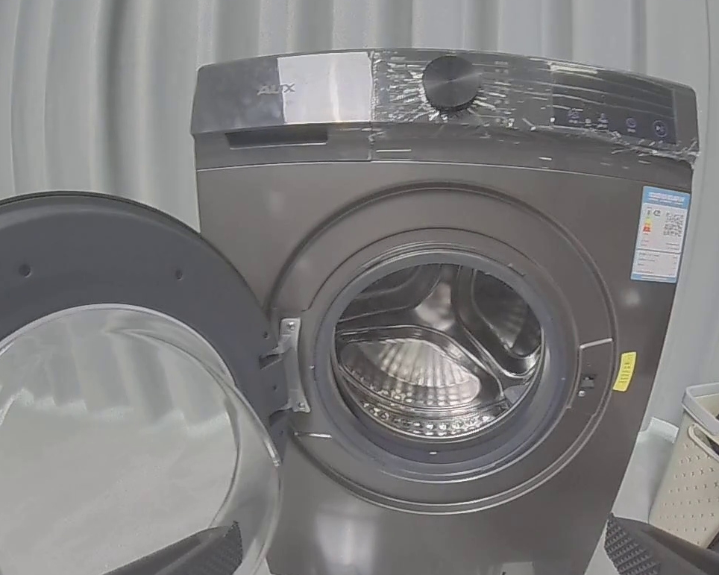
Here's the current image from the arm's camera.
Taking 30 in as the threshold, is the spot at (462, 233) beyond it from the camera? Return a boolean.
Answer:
False
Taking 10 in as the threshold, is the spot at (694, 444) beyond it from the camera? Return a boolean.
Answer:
True
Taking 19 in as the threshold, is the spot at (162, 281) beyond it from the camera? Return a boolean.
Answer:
False
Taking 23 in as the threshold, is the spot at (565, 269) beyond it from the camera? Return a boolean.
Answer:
False
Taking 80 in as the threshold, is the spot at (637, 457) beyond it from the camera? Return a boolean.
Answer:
False
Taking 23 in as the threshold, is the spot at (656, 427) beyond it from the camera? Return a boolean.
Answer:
True
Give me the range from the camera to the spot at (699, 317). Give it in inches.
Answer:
~34.7 in.
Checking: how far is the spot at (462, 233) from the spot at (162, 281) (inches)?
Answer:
~12.2 in.
